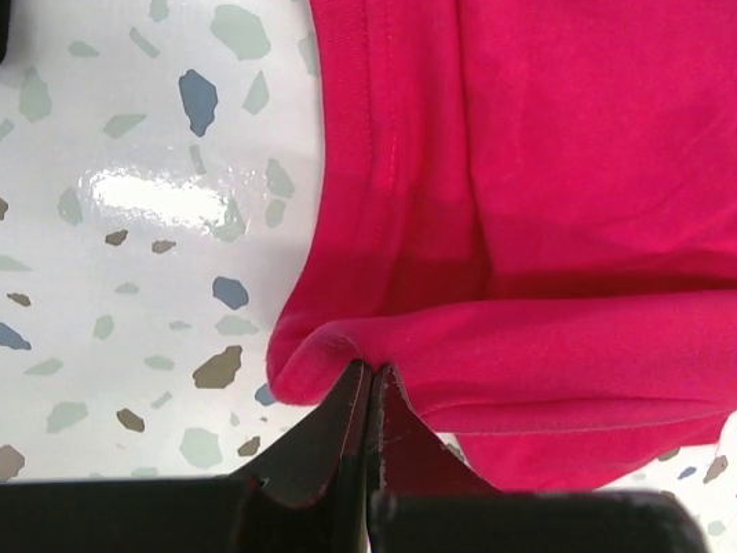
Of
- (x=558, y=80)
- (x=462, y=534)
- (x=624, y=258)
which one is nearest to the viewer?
(x=462, y=534)

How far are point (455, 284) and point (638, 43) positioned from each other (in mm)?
113

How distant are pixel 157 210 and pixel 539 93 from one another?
147mm

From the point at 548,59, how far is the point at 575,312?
0.092 m

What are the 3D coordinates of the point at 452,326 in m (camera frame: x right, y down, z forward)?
(0.029, 0.017, 0.184)

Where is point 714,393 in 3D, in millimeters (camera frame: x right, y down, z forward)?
(142, 48, 209)

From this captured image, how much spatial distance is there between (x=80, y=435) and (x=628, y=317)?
0.766 ft

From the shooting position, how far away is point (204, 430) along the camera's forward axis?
0.803 feet

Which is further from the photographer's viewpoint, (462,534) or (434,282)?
(434,282)

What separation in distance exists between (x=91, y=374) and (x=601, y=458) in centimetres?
23.8

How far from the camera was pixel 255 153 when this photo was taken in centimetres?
20.0

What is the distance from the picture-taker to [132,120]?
19.1 centimetres

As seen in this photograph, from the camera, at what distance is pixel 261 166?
7.97 inches

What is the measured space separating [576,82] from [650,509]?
19.2cm

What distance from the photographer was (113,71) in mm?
185

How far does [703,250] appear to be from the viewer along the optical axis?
0.719 feet

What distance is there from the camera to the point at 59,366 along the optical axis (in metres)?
0.224

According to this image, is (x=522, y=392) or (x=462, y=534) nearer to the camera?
(x=462, y=534)

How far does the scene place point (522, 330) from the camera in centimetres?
19.0

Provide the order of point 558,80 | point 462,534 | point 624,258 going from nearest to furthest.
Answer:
1. point 462,534
2. point 558,80
3. point 624,258

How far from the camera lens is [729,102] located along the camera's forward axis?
0.202 meters

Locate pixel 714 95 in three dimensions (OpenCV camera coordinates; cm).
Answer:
(13.5, -7.1, 20.0)
